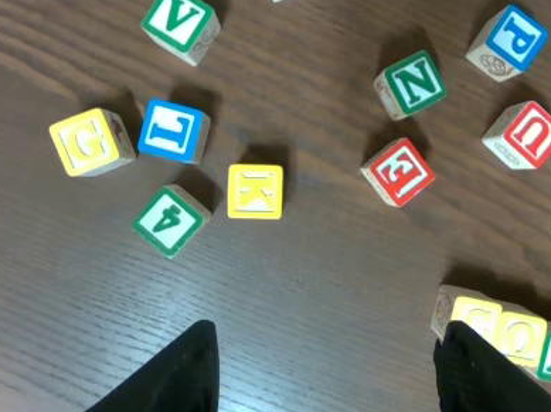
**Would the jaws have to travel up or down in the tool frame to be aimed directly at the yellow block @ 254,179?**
To aim directly at the yellow block @ 254,179, the end effector must shift, in its own frame, down.

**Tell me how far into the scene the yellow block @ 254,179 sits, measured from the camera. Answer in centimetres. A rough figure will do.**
The depth is 26 centimeters.

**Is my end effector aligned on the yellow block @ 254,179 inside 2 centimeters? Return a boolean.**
false

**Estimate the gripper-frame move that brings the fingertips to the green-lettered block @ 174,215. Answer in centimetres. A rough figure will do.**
Go 8 centimeters left, 5 centimeters down and 15 centimeters forward.

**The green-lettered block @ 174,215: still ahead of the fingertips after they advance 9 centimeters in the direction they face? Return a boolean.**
true

